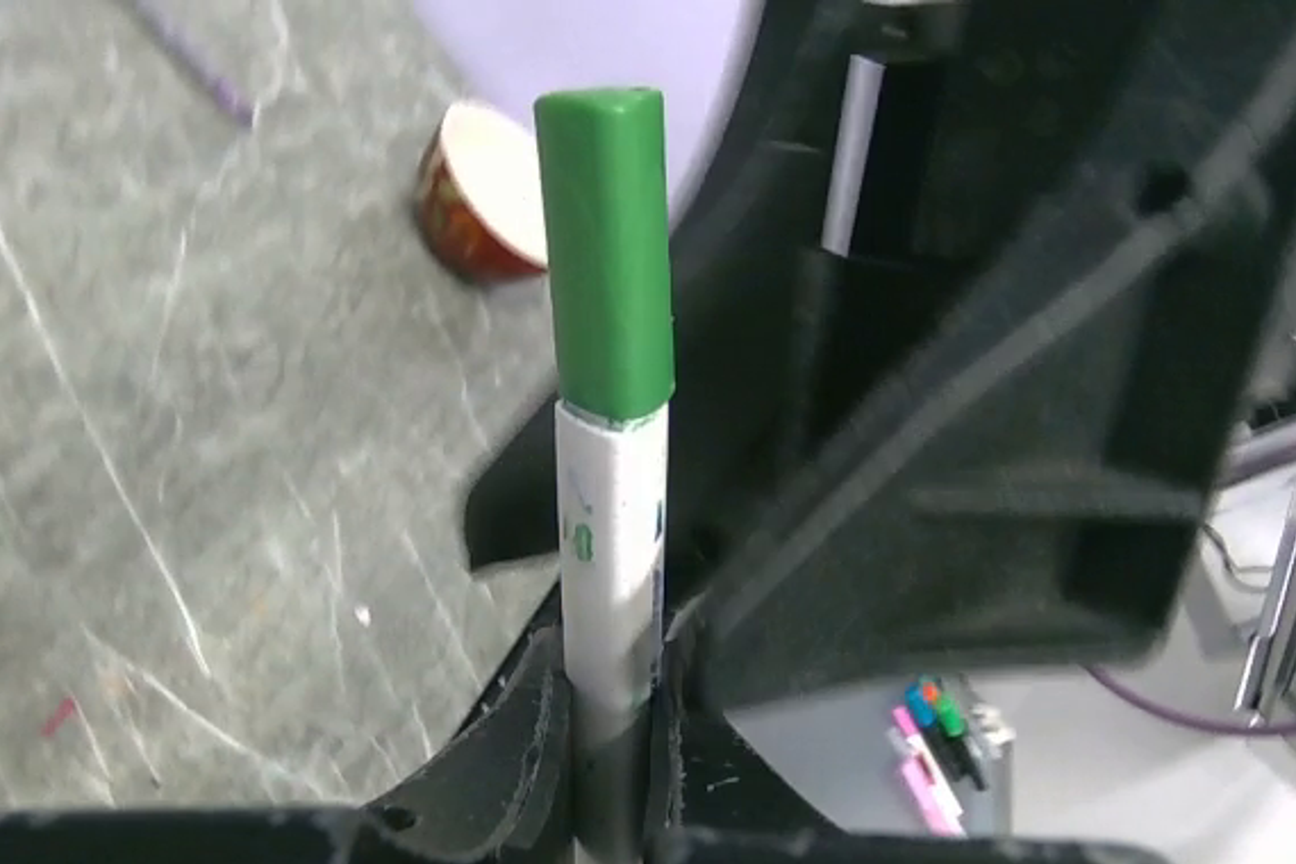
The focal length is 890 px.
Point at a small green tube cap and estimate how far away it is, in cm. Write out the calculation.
Position in the image: (601, 137)
Endpoints: (598, 89), (613, 420)
Size in the image = √((613 − 598)² + (420 − 89)²) = 331 px
Actual size ≈ 3.0 cm
Distance from the camera = focal length × actual size / size in the image = 890 × 3.0 / 331 = 8.1 cm
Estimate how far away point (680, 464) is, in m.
0.152
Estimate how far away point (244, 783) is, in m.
0.355
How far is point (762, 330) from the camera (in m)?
0.153
